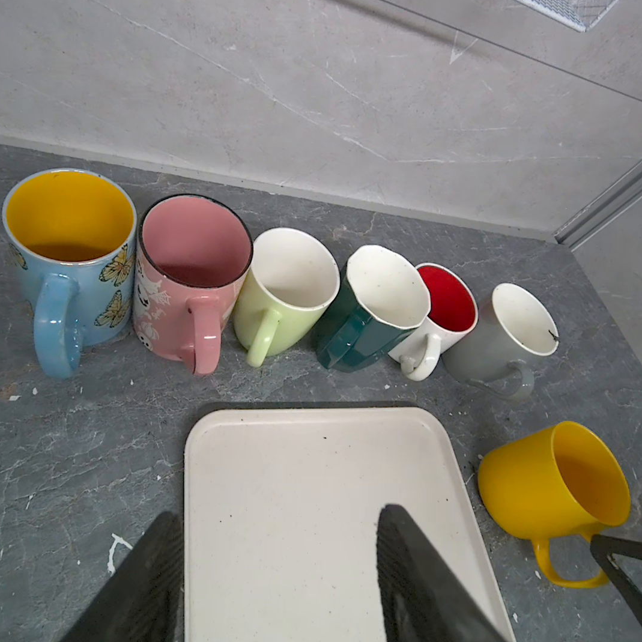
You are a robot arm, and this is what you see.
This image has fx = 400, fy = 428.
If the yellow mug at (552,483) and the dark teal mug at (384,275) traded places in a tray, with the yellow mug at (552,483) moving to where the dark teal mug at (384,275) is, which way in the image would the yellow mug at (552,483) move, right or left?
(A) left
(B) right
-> (A)
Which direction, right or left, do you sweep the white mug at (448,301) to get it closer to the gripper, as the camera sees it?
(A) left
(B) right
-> (A)
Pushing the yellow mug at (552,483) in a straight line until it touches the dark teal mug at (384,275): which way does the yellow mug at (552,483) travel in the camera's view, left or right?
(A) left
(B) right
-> (A)
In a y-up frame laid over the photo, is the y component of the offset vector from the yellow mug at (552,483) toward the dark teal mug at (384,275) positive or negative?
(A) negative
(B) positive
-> (B)
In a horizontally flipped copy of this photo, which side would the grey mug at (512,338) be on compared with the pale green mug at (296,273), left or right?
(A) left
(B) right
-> (A)
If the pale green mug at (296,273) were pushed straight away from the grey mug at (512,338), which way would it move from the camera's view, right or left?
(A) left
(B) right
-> (A)
